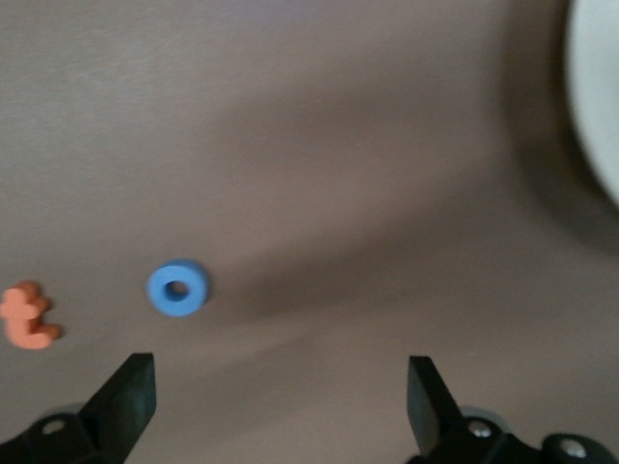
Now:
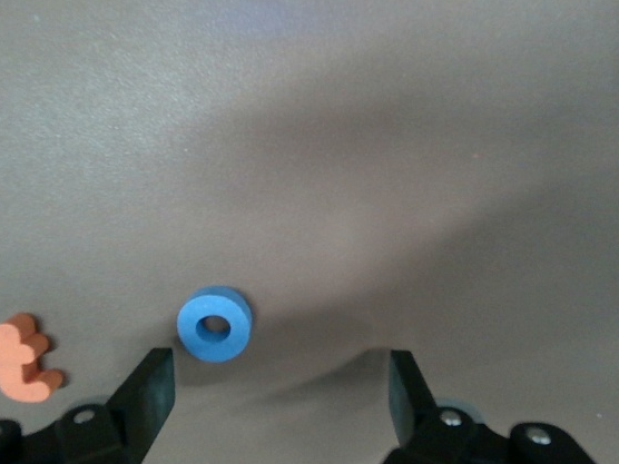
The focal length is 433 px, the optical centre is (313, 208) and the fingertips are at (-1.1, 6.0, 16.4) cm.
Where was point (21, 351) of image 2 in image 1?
[25, 310]
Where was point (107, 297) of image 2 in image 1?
[94, 268]
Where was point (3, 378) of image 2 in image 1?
[11, 331]
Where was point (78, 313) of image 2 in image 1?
[71, 280]
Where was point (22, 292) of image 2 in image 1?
[26, 264]
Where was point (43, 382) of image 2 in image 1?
[43, 333]
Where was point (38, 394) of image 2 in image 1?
[39, 343]
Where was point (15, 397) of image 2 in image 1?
[20, 345]
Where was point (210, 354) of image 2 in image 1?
[173, 310]
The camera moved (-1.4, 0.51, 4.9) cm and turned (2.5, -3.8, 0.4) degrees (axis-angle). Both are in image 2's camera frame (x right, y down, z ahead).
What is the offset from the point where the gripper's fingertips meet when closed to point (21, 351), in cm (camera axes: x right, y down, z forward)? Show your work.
In image 1: (25, 310)
Lens distortion: small
Corrected for the turn = (25, 310) rotated by (-2.5, 3.8, -0.4) degrees = (63, 327)
Shift in x = 63 - 21 = 42 px
Pixels from centre = 63 - 313 = -250 px
Depth = (focal length * move right - pixels from centre * move ahead) / shift = (433 * (-1.4) - (-250) * 4.9) / 42 = (-606.2 - (-1225)) / 42 = 618.8 / 42 = 14.7 cm
Right of the camera ≈ -10.1 cm
Down from the camera ≈ 4.9 cm
Offset = (right, down, depth) - fingertips = (-10.1, 4.9, 14.7) - (-1.1, 6.0, 16.4) = (-9.0, -1.1, -1.7) cm
Between the fingers? no
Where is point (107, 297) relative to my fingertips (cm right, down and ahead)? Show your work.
In image 1: (94, 268)
Lens distortion: small
Corrected for the turn = (94, 268) rotated by (-2.5, 3.8, -0.4) degrees = (128, 287)
Shift in x = 128 - 107 = 21 px
Pixels from centre = 128 - 313 = -185 px
Depth = (focal length * move right - pixels from centre * move ahead) / shift = (433 * (-1.4) - (-185) * 4.9) / 21 = (-606.2 - (-906.5)) / 21 = 300.3 / 21 = 14.3 cm
Right of the camera = (x - centre x) * depth / focal length = (107 - 313) * 14.3 / 433 = -6.8 cm
Down from the camera = (y - centre y) * depth / focal length = (297 - 208) * 14.3 / 433 = 2.9 cm
Offset = (right, down, depth) - fingertips = (-6.8, 2.9, 14.3) - (-1.1, 6.0, 16.4) = (-5.7, -3.1, -2.1) cm
Between the fingers? no
